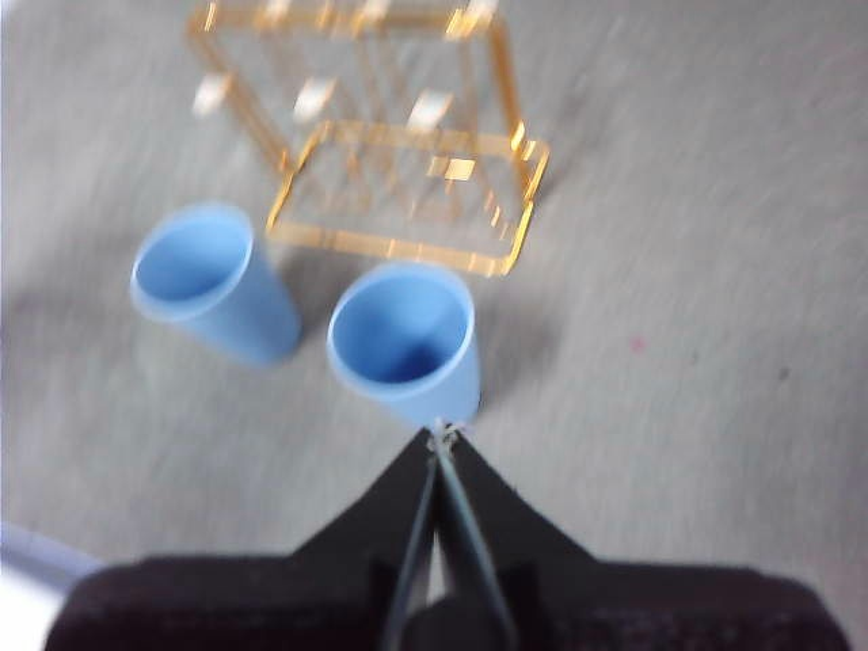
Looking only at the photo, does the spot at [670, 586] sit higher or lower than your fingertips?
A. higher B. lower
B

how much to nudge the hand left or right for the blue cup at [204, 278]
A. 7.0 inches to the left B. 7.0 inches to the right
A

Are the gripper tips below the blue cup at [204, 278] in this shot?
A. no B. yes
B

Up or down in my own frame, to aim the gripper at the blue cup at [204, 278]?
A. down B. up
A

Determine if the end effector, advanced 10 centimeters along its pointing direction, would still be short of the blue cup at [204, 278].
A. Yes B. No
A

